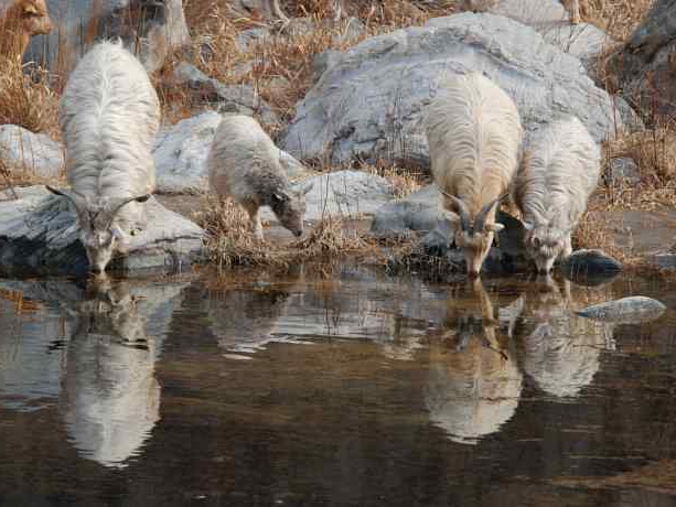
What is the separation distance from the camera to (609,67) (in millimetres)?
16940

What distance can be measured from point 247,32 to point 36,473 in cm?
1538

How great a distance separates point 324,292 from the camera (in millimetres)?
8773

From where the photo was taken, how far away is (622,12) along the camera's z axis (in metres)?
19.6

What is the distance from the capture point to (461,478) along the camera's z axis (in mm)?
4700

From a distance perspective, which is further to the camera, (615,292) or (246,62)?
(246,62)

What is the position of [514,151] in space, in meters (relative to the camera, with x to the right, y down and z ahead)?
(1.48, -0.86, 10.19)

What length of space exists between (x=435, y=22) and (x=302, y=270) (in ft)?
27.0

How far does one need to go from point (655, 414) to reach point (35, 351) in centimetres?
330

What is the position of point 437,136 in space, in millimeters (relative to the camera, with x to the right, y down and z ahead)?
(856, -1014, 10461)

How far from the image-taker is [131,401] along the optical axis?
566 centimetres

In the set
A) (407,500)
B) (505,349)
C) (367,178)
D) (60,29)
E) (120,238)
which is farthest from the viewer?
(60,29)

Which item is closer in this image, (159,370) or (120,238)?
(159,370)

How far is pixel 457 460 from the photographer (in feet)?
16.2

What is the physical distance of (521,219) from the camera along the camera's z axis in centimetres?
1028

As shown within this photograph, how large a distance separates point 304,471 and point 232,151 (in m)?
5.74

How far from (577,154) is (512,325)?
313cm

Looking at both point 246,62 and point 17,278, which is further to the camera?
point 246,62

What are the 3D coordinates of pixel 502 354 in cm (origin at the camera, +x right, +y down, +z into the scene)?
(94, 57, 691)

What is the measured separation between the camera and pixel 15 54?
14389 mm

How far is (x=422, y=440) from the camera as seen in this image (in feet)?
17.0

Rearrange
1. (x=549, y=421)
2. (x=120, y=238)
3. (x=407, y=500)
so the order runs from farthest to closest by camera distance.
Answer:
(x=120, y=238) > (x=549, y=421) > (x=407, y=500)

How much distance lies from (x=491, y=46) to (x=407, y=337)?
806 cm
